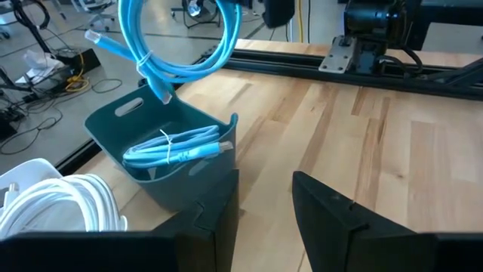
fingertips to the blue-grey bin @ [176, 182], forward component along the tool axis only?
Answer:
12.9 centimetres
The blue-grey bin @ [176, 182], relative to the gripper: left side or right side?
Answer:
Left
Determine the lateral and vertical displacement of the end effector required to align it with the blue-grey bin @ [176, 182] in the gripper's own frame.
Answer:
8.1 centimetres left and 7.6 centimetres down
